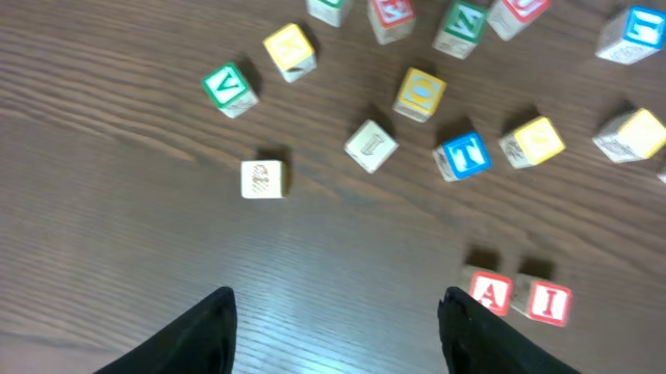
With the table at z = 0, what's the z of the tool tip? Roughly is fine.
The tips are 20 centimetres up.
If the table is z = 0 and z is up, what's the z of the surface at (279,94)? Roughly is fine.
Its height is 0 centimetres.
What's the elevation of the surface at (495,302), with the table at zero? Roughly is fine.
Its height is 3 centimetres.
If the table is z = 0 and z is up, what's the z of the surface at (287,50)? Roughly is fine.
Its height is 3 centimetres.
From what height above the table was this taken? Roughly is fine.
The camera is at 30 centimetres.
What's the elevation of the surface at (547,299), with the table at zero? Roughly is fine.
It's 3 centimetres up.
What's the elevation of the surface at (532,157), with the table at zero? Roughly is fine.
It's 3 centimetres up.
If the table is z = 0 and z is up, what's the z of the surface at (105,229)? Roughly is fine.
Its height is 0 centimetres.
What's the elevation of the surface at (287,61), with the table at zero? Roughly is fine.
Its height is 3 centimetres.
